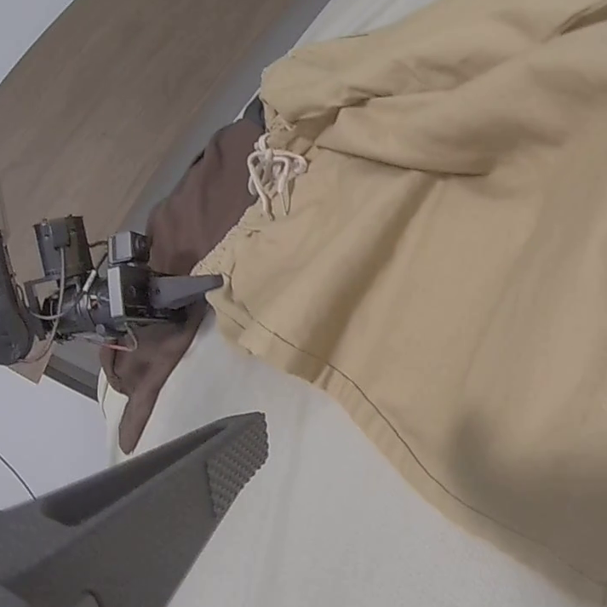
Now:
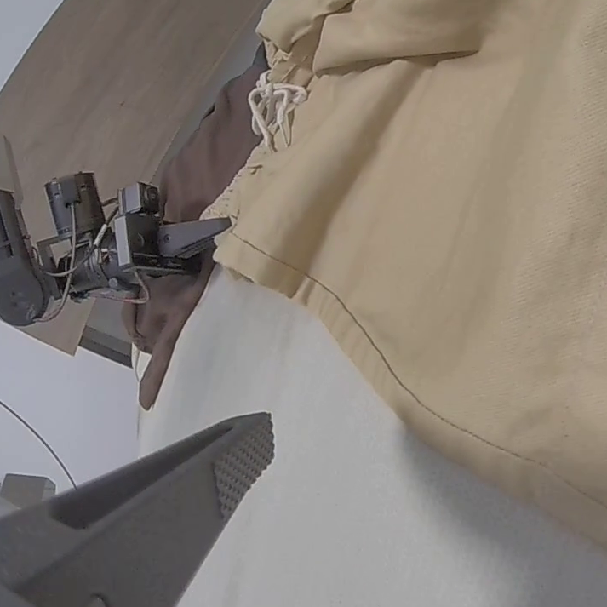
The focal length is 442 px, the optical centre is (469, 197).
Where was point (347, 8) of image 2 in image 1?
[362, 104]
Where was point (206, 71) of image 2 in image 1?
[190, 107]
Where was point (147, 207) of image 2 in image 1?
[138, 256]
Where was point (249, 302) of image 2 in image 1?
[253, 371]
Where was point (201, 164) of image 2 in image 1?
[191, 215]
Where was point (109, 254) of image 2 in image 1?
[99, 301]
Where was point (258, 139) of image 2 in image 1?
[253, 199]
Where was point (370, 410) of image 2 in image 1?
[400, 492]
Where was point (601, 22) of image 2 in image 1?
out of view
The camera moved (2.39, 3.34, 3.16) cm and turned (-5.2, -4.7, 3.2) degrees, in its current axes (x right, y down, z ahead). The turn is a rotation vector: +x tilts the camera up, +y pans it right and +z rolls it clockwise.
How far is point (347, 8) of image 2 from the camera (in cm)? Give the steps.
Match in image 1: (362, 104)
Lens distortion: too large to triangulate
Depth by eye ≈ 26.2 cm
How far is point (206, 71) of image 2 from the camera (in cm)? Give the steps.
Match in image 1: (190, 107)
Lens distortion: too large to triangulate
Depth by eye ≈ 90.0 cm
